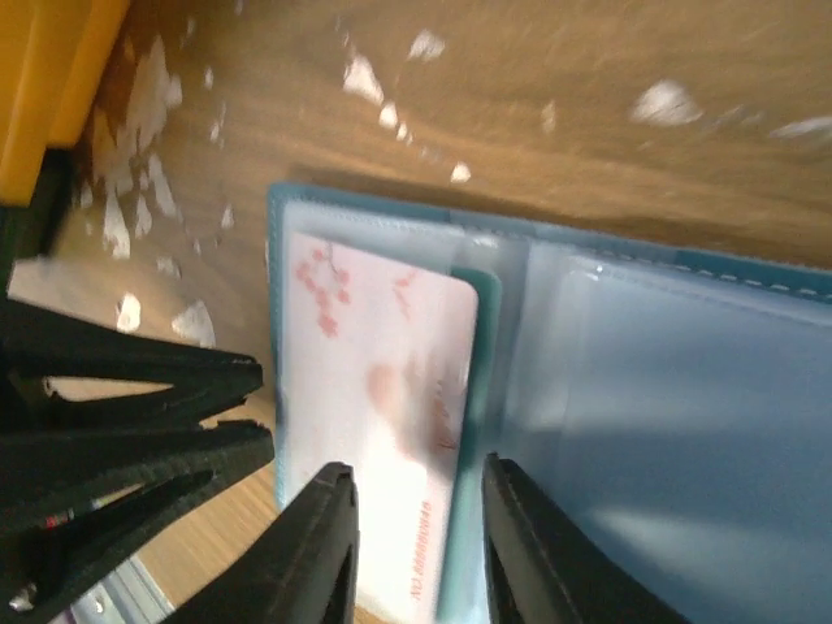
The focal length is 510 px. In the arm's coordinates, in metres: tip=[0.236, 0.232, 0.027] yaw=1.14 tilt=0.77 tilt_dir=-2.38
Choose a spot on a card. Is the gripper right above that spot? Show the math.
Card: at (377, 328)
Going straight down, the gripper lands at: (444, 474)
Offset right in the image ≈ -0.016 m
Offset up in the image ≈ 0.028 m
Image right, in the arm's axes = (cos(yaw), sin(yaw)) = (cos(1.14), sin(1.14)) = (0.418, 0.909)
Image up, in the arm's axes = (-sin(yaw), cos(yaw)) = (-0.909, 0.418)
Move = offset right * image right + offset up * image up = -0.016 * (0.418, 0.909) + 0.028 * (-0.909, 0.418) = (-0.032, -0.003) m
Goal = tip + move = (0.236, 0.232) + (-0.032, -0.003) = (0.204, 0.229) m
Length of the move = sqrt((-0.032)^2 + (-0.003)^2) = 0.032 m
Lined up (within 0.02 m)? 0.032 >= 0.02, so no
